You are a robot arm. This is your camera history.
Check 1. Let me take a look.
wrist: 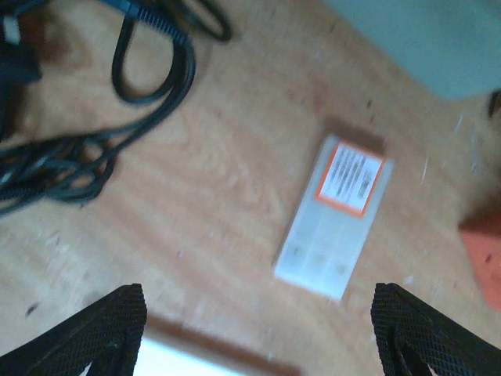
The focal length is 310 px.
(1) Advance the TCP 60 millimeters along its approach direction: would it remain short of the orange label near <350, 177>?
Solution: Yes.
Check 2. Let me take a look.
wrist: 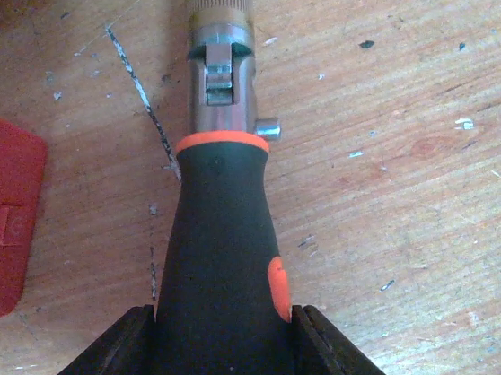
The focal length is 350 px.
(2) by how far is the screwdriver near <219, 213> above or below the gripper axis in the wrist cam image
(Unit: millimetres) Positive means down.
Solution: -31
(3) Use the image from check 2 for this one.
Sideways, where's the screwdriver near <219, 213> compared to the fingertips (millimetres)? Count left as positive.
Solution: 1
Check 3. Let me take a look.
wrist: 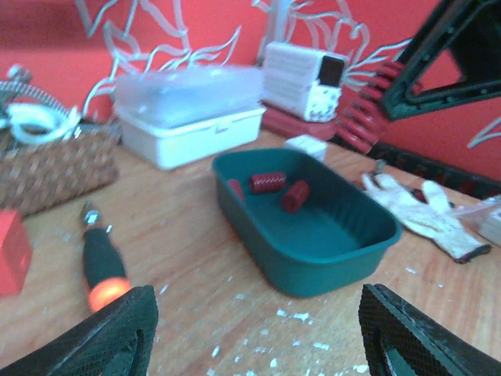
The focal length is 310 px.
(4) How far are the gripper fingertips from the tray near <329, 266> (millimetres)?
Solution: 199
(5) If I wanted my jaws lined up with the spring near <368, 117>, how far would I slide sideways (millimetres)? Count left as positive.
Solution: -64
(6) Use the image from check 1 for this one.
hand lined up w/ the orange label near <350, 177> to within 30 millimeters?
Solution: No.
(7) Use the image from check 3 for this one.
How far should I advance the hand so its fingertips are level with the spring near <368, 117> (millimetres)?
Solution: 109
